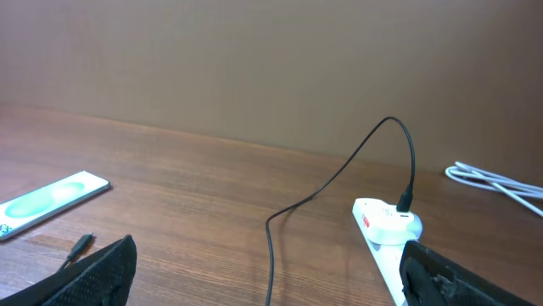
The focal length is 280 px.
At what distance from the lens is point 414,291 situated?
8.6 centimetres

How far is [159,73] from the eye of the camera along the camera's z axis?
1.996 ft

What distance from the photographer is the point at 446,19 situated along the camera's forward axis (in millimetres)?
479

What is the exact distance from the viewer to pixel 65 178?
1.409ft

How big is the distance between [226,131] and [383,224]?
16.23 inches

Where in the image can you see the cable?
(332,178)

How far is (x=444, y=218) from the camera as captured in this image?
442 millimetres

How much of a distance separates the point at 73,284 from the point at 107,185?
0.409 meters

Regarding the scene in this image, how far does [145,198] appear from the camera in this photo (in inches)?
15.96

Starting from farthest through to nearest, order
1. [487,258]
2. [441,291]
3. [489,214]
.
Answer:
[489,214]
[487,258]
[441,291]

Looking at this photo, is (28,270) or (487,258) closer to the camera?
(28,270)

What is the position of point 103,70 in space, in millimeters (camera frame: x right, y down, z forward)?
(-379, -187, 628)

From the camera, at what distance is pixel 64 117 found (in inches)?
25.43

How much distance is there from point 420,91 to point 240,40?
1.211 ft

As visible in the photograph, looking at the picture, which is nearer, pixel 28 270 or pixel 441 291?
pixel 441 291

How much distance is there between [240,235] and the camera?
0.361m

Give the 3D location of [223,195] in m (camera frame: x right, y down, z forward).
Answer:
(-0.071, 0.069, 0.434)

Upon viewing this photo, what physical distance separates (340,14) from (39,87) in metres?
0.727
